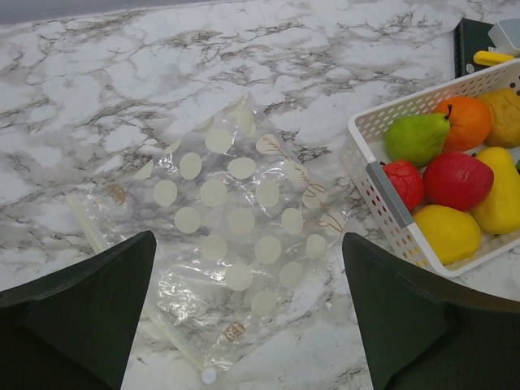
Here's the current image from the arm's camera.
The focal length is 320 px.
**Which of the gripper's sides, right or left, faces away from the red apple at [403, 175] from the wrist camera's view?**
left

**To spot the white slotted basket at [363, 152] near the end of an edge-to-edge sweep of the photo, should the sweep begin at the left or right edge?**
left

